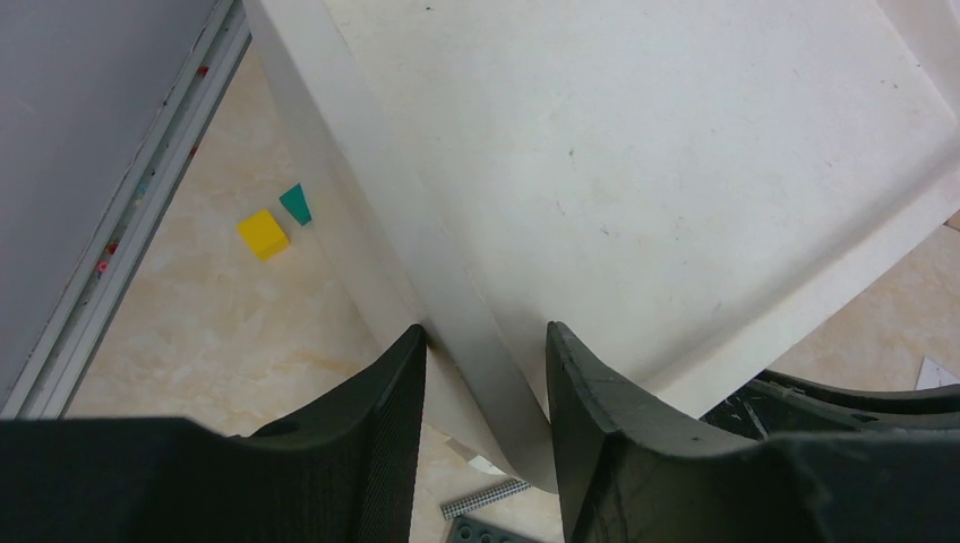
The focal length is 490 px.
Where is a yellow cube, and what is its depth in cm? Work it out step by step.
Pixel: (262, 232)
Edge pixels: (251, 218), (275, 253)
Apparent span = sqrt((275 - 251)**2 + (253 - 218)**2) = 42 px
Real span ~ 3.0 cm
Depth = focal length * real span / apparent span = 490 * 3.0 / 42 = 35.0 cm
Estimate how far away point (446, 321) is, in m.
0.125
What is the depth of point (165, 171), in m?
0.381
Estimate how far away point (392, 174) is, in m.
0.125
